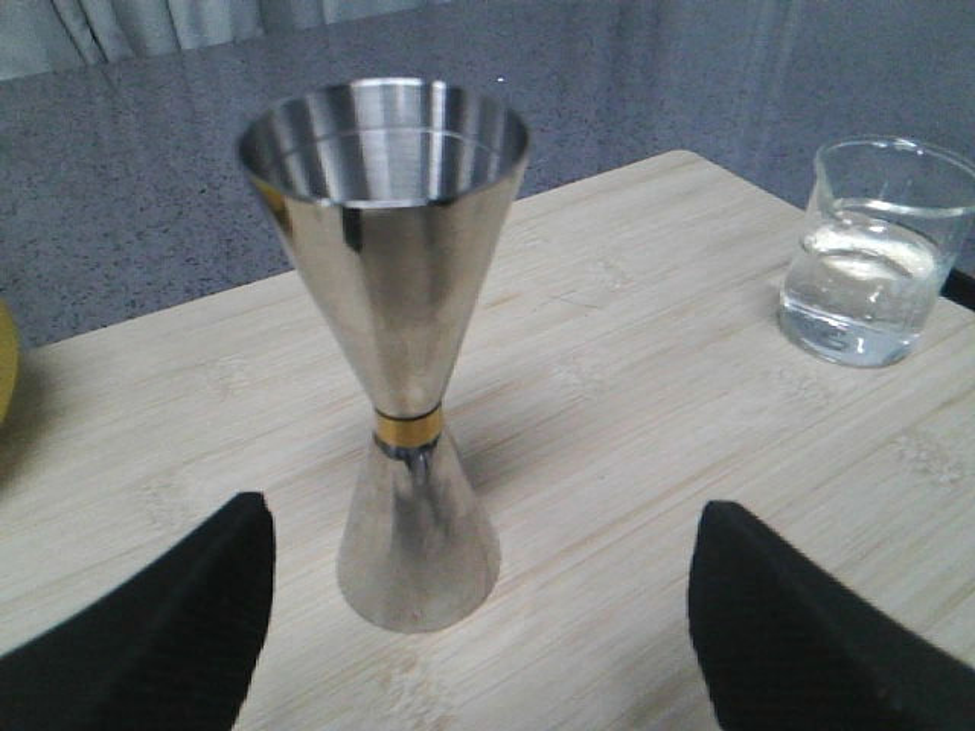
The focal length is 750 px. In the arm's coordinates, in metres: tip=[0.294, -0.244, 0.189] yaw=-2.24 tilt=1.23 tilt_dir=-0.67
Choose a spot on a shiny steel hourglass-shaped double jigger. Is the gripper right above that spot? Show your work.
Shiny steel hourglass-shaped double jigger: pixel (387, 178)
Where the gripper would land: (471, 729)
Offset right in the image ~ -0.020 m
Offset up in the image ~ 0.056 m
Image right, in the arm's axes = (cos(yaw), sin(yaw)) = (cos(-2.24), sin(-2.24)) = (-0.620, -0.784)
Image up, in the arm's axes = (-sin(yaw), cos(yaw)) = (0.784, -0.620)
Move = offset right * image right + offset up * image up = -0.020 * (-0.620, -0.784) + 0.056 * (0.784, -0.620) = (0.056, -0.019) m
New position = tip + move = (0.294, -0.244) + (0.056, -0.019) = (0.350, -0.263) m
Length of the move = sqrt(0.056**2 + (-0.019)**2) = 0.059 m
Lined up (within 0.02 m)? 0.059 >= 0.02, so no
